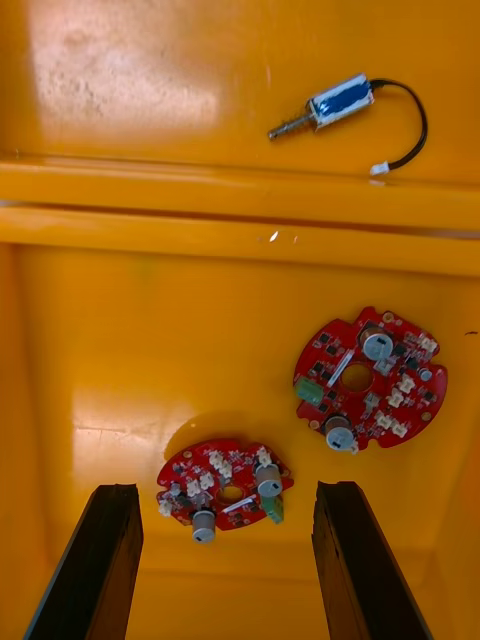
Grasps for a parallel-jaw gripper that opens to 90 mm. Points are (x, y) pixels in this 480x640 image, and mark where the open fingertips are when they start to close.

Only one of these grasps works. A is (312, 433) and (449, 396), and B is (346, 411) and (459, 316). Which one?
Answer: A

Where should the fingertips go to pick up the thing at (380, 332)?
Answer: [[353, 318], [443, 409]]

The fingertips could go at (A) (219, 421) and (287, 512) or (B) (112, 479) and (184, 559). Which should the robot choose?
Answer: A

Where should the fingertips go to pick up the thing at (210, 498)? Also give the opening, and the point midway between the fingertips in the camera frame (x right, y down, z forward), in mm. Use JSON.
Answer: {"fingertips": [[214, 422], [285, 511]], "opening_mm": 90, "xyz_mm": [15, 109, 270]}

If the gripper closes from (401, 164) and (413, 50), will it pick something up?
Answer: No

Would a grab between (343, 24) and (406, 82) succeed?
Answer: No

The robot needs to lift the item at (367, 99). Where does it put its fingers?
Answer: [[315, 70], [344, 142]]

